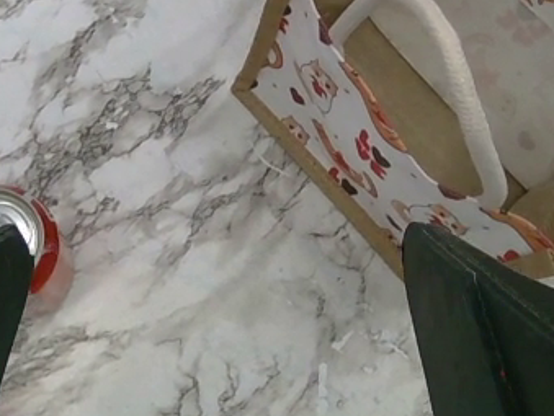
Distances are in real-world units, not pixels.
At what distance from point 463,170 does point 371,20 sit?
140 millimetres

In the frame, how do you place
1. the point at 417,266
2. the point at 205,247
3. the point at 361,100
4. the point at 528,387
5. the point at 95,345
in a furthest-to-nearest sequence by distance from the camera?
the point at 205,247 > the point at 95,345 > the point at 361,100 > the point at 417,266 > the point at 528,387

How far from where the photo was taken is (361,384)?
17.70 inches

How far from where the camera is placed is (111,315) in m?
0.426

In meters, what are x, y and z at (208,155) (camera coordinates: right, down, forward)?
(-0.050, -0.039, 0.465)

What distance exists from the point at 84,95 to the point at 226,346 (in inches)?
8.09

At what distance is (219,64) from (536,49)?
0.731 feet

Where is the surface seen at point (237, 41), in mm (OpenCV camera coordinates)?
(-31, -130, 491)

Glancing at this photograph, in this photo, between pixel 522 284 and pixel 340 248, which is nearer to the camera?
pixel 522 284

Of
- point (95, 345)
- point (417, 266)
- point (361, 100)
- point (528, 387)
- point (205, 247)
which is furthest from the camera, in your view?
point (205, 247)

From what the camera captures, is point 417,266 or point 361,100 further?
point 361,100

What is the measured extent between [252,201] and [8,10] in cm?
23.2

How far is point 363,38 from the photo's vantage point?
510 millimetres

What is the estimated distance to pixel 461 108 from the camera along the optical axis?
23.9 cm

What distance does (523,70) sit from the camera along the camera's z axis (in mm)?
426

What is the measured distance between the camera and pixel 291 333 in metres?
0.448

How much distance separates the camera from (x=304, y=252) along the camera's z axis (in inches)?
18.23

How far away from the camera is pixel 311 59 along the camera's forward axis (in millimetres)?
362

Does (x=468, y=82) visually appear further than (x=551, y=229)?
No

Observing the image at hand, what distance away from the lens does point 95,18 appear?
0.472m

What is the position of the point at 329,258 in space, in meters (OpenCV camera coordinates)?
(0.037, 0.035, 0.465)

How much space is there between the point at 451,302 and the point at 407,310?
35.8 cm

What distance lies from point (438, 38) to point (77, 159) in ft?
0.960
